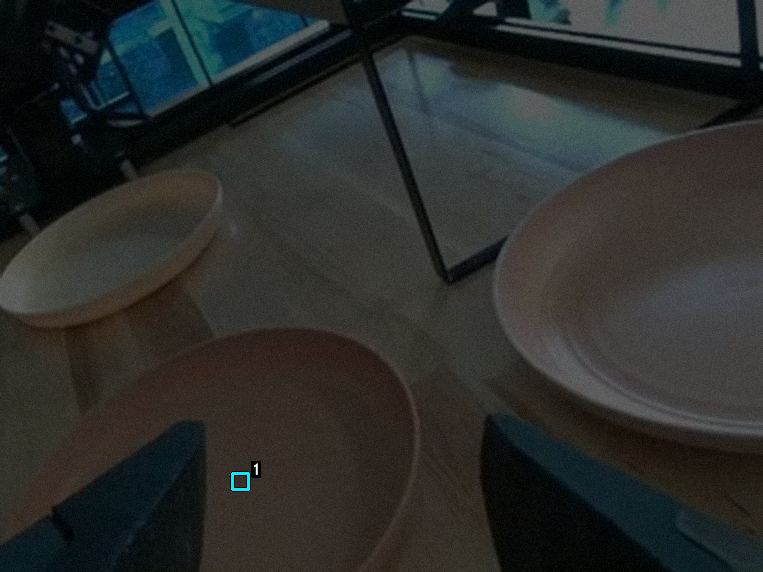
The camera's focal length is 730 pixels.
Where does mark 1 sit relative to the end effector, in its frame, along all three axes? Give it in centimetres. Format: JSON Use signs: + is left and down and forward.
{"left_cm": 3, "down_cm": 12, "forward_cm": 18}
